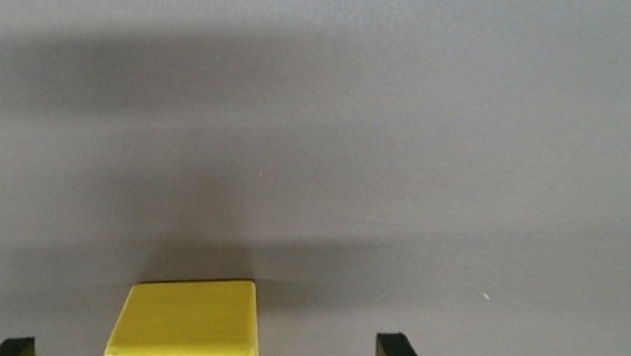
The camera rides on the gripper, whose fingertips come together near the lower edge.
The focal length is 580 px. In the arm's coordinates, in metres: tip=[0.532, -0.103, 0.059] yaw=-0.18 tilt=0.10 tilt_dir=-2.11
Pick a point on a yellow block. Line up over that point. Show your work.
Yellow block: at (183, 343)
Going straight down, the gripper lands at: (221, 253)
Offset right in the picture ≈ -0.010 m
Offset up in the picture ≈ -0.013 m
Picture right, in the arm's axes = (cos(yaw), sin(yaw)) = (cos(-0.18), sin(-0.18)) = (0.984, -0.179)
Picture up, in the arm's axes = (-sin(yaw), cos(yaw)) = (0.179, 0.984)
Move = offset right × picture right + offset up × picture up = -0.010 × (0.984, -0.179) + (-0.013) × (0.179, 0.984) = (-0.012, -0.011) m
Target = tip + move = (0.532, -0.103) + (-0.012, -0.011) = (0.520, -0.114) m
Length of the move = √((-0.012)² + (-0.011)²) = 0.016 m
Lined up to begin with (within 0.02 m)? 0.016 < 0.02, so yes
